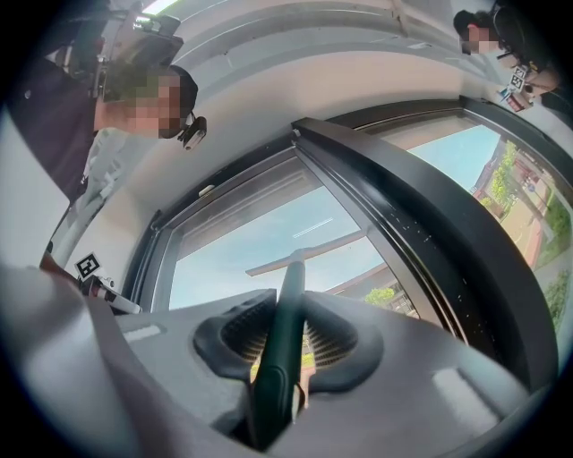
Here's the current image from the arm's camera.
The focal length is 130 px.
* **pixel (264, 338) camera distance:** 3 inches
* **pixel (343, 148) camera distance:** 10 inches
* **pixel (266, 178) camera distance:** 22 inches
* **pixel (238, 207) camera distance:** 23 inches
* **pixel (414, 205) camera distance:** 5 inches
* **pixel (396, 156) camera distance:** 7 inches
